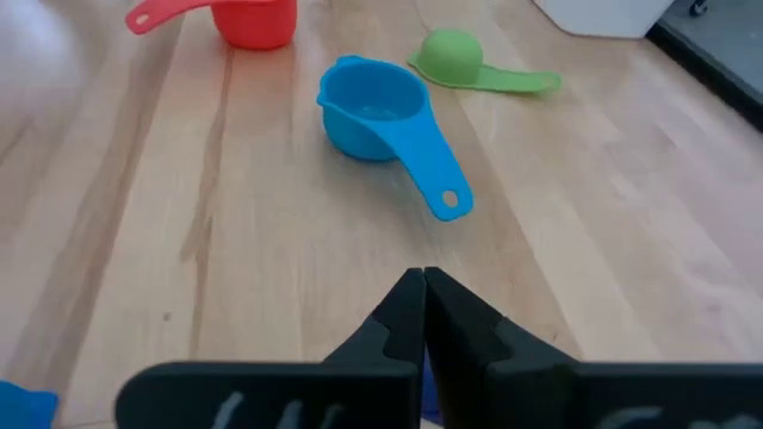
Is the claim 'the orange cup at pixel [255, 23] is not on the right side of the photo' correct? yes
From the camera's view, does the orange cup at pixel [255, 23] add to the count of things on the gripper's left side? yes
For a loop over y counting up from 0 in top-left-origin pixel coordinates, which is reached first, the light blue cup at pixel [379, 124] or the orange cup at pixel [255, 23]? the orange cup
